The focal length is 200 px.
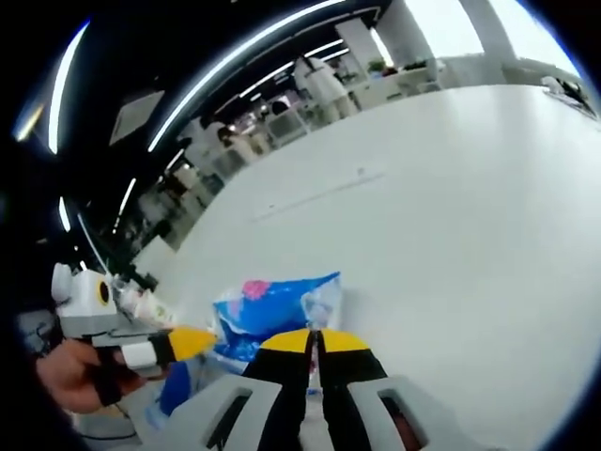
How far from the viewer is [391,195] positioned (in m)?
0.25

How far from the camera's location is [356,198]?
0.943ft

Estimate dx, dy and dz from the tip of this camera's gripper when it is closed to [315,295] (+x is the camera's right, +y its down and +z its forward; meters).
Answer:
(-0.007, -0.014, 0.003)

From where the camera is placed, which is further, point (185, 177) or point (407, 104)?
point (185, 177)

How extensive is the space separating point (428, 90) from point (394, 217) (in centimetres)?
290.7

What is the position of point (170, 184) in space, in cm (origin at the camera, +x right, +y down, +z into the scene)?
(-297.9, -106.3, 339.7)

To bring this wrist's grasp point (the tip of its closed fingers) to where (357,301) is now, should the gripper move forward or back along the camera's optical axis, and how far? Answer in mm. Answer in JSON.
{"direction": "forward", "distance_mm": 45}

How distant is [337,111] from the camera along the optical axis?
7.258 ft

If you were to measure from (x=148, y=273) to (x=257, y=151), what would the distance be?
1862 millimetres

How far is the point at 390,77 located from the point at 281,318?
10.770ft

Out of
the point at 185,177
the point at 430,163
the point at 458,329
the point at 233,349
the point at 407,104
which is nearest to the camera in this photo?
the point at 458,329

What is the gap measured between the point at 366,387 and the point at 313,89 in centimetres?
269.2

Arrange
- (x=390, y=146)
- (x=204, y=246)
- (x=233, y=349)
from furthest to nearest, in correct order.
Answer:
(x=204, y=246) > (x=390, y=146) > (x=233, y=349)

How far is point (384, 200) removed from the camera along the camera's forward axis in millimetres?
252

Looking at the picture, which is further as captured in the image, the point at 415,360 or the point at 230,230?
the point at 230,230

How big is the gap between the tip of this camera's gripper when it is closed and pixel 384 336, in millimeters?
55

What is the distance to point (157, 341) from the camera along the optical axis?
11.3 centimetres

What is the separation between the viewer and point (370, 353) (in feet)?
0.24

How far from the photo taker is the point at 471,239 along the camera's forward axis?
14.5 cm

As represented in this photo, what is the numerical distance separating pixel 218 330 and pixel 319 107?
2.67m

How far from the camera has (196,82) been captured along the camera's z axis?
2.48m

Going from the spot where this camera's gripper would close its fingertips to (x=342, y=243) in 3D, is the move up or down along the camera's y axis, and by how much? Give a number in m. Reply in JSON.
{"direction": "up", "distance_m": 0.044}

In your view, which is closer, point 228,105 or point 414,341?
point 414,341

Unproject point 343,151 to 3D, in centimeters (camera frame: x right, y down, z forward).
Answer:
(8.2, -20.2, 45.2)

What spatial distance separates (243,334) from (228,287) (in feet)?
0.50

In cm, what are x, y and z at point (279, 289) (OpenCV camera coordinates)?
(-2.6, 4.8, 16.6)

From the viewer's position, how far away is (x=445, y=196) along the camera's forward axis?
0.646 feet
